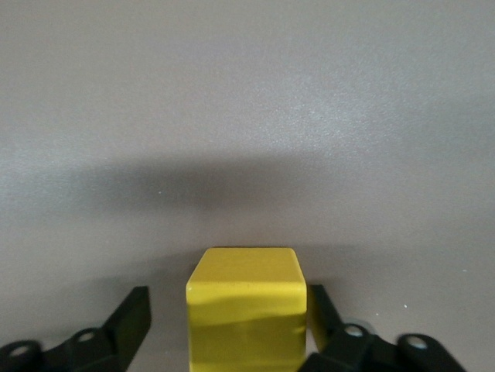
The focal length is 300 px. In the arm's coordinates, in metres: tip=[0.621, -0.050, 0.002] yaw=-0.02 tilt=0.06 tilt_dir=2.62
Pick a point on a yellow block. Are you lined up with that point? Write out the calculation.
Yellow block: pixel (246, 292)
Spot straight below the gripper: (229, 296)
Gap right in the picture ≈ 0.012 m
Gap up in the picture ≈ 0.017 m
Picture right, in the arm's axes = (cos(yaw), sin(yaw)) = (cos(-0.02), sin(-0.02)) = (1.000, -0.020)
Picture up, in the arm's axes = (-sin(yaw), cos(yaw)) = (0.020, 1.000)
Move = gap right × picture right + gap up × picture up = 0.012 × (1.000, -0.020) + 0.017 × (0.020, 1.000) = (0.012, 0.017) m
Target = tip + move = (0.621, -0.050) + (0.012, 0.017) = (0.633, -0.033) m
Distance to move = √(0.012² + 0.017²) = 0.021 m
Lined up (within 0.02 m)? 0.021 ≥ 0.02, so no
